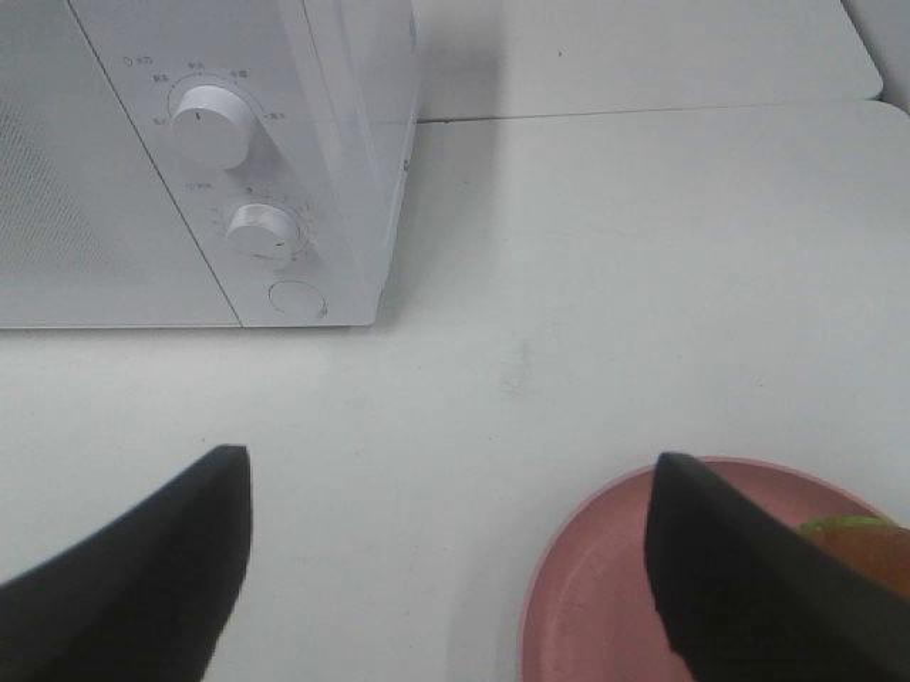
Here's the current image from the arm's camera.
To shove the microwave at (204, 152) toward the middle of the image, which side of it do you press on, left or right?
left
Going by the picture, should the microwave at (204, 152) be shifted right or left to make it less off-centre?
right
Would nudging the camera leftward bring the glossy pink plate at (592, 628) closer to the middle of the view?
no
